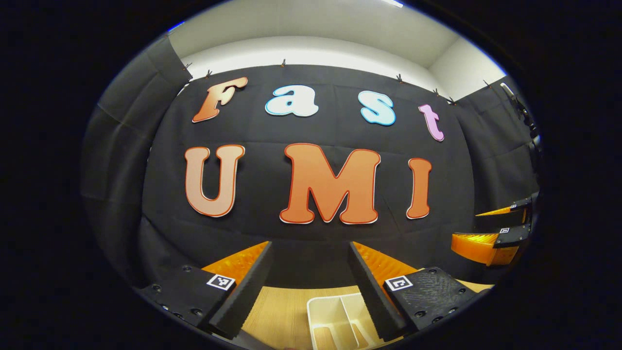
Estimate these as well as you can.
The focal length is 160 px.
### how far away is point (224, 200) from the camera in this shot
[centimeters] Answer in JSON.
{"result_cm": 52.4}

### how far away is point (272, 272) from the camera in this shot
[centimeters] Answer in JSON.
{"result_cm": 51.1}

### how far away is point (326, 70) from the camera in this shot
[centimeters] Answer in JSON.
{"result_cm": 65.4}

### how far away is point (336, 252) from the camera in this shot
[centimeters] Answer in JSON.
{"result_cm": 53.6}

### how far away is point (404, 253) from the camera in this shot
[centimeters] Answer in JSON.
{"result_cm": 51.9}

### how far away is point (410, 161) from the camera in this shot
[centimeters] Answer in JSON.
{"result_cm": 57.8}

